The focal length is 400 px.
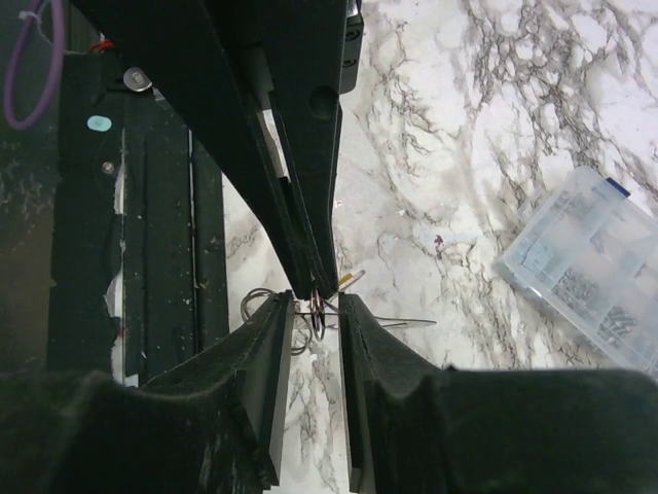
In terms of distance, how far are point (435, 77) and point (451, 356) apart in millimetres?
303

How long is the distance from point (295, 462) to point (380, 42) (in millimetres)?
441

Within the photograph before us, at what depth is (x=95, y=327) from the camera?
350 mm

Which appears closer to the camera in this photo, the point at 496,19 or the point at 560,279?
the point at 560,279

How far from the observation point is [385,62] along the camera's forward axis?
1.478ft

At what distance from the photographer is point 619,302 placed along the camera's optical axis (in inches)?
15.20

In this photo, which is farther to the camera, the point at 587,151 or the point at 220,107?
the point at 587,151

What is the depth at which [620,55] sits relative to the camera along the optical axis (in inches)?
19.05

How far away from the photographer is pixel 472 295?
0.388 m

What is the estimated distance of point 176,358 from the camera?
35.3cm

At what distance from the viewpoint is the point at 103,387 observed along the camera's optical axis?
0.129 feet

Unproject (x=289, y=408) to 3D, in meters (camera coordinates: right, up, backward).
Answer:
(-0.037, -0.137, -0.348)

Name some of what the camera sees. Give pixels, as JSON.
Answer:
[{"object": "pinched ring", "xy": [320, 310]}]

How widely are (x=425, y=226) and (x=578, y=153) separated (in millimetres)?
201

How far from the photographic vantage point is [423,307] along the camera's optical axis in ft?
1.251

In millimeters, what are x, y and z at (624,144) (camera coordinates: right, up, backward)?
(331, 119, -450)

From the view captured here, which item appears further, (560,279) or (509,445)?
(560,279)

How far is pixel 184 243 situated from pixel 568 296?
35.8 centimetres
